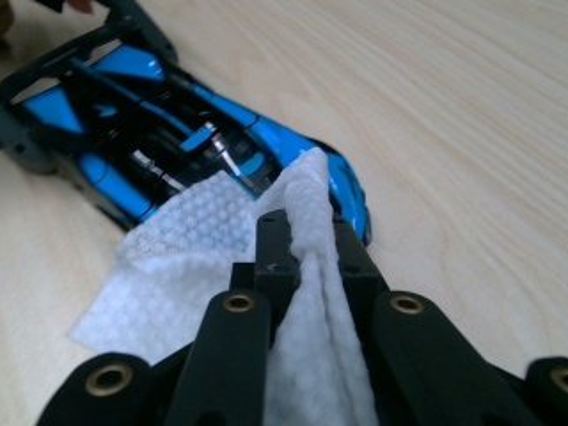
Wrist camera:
So how far away from us is the white wet wipe near column 196, row 258 in this picture? Measure in centimetres. Digits only. -> 10.7
So how far away from us is pixel column 171, row 267 in this picture? Measure in centimetres. Digits only. -> 10.5
So how far away from us is pixel column 86, row 18 in this picture? Measure in centimetres. Digits only. -> 23.1
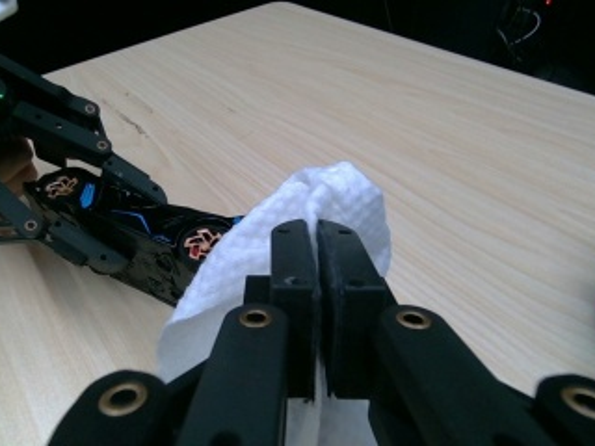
So how far away from us is the white embossed paper wipe near column 341, row 197 in this picture? Measure in centimetres. Digits only. -> 13.4
So how far away from us is pixel column 261, row 110 in this picture? Measure in centimetres. Digits only. -> 37.9
So how far away from us is pixel column 523, row 275 in this picture? Measure in centimetres. Digits only. -> 24.0
